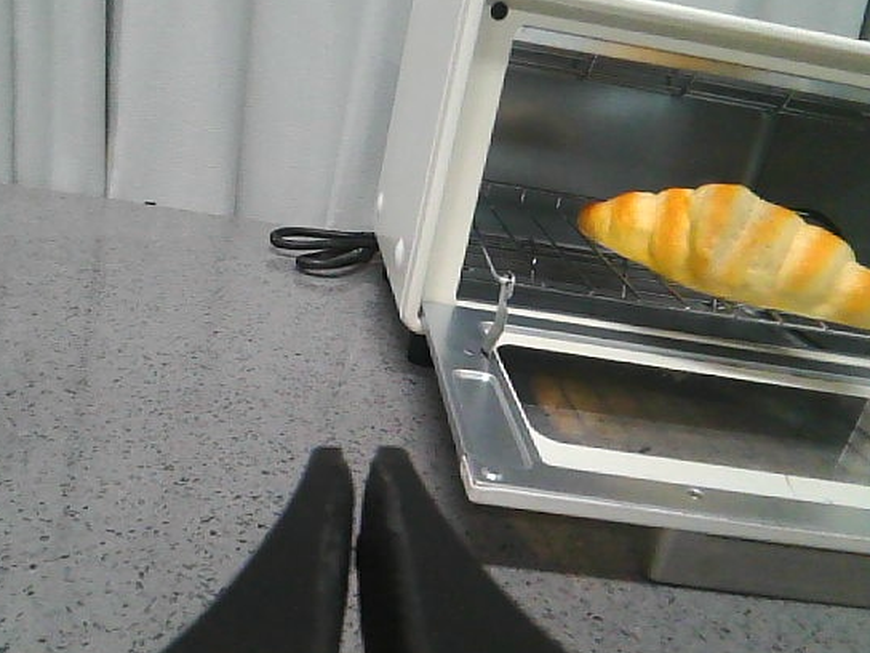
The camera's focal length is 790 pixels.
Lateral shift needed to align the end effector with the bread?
Right: 17 cm.

